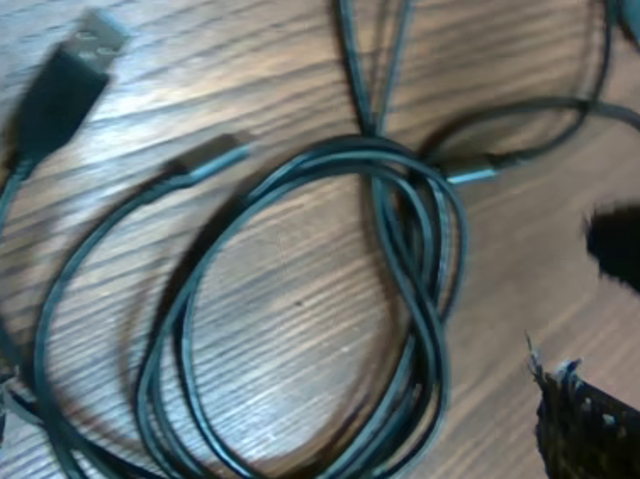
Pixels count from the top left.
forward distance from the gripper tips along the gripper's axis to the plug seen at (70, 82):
7 centimeters
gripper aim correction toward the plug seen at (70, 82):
Left: 5 centimeters; up: 4 centimeters
